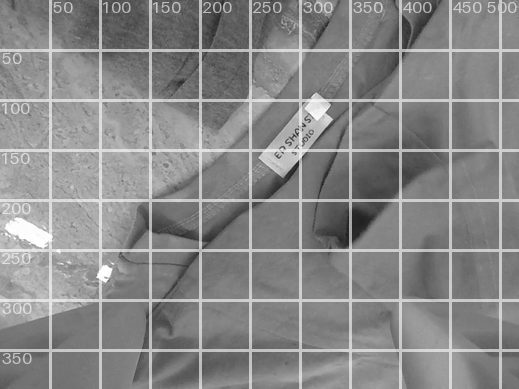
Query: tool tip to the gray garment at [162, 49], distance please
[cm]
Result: ~9.5 centimetres
